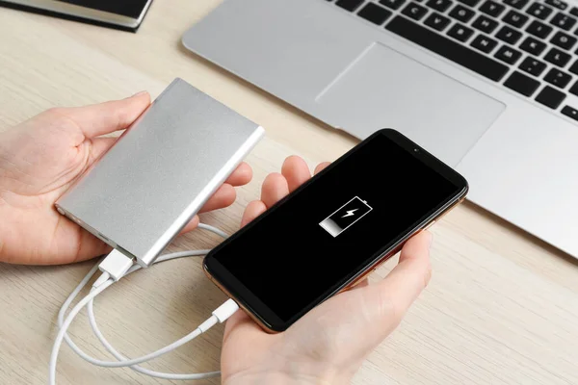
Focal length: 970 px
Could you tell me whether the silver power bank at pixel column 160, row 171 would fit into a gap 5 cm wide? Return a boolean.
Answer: false
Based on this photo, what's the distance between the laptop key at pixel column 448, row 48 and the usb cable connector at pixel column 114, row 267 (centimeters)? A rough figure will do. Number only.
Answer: 30
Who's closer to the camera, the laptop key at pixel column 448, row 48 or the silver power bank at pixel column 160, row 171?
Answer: silver power bank
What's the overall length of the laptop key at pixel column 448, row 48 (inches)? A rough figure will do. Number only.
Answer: 4
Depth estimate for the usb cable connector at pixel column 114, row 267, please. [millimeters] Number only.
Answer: 570
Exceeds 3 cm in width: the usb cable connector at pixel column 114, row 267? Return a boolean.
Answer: false
